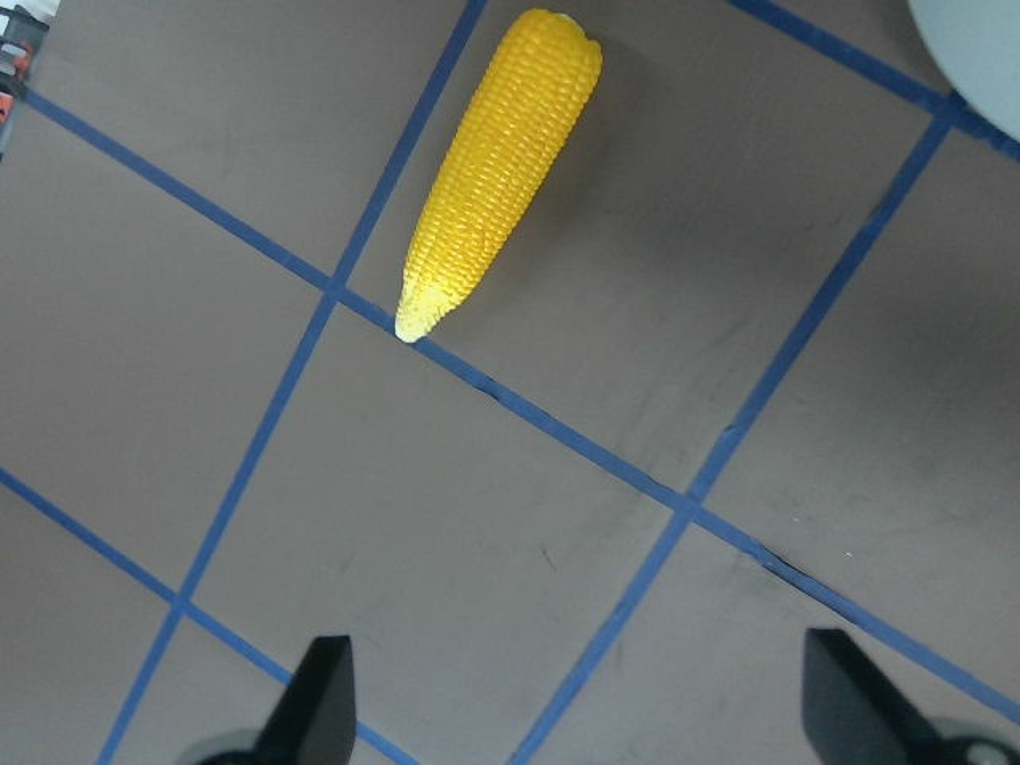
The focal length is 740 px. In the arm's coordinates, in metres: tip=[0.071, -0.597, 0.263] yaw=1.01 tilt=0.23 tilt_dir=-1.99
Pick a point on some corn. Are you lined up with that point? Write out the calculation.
Corn: at (539, 78)
Going straight down, the gripper lands at: (641, 424)
Offset right in the image ≈ -0.047 m
Offset up in the image ≈ 0.176 m
Image right, in the arm's axes = (cos(yaw), sin(yaw)) = (cos(1.01), sin(1.01)) = (0.532, 0.847)
Image up, in the arm's axes = (-sin(yaw), cos(yaw)) = (-0.847, 0.532)
Move = offset right × image right + offset up × image up = -0.047 × (0.532, 0.847) + 0.176 × (-0.847, 0.532) = (-0.174, 0.054) m
New position = tip + move = (0.071, -0.597) + (-0.174, 0.054) = (-0.103, -0.543) m
Distance to move = √((-0.174)² + 0.054²) = 0.182 m
Lined up (within 0.02 m)? 0.182 ≥ 0.02, so no
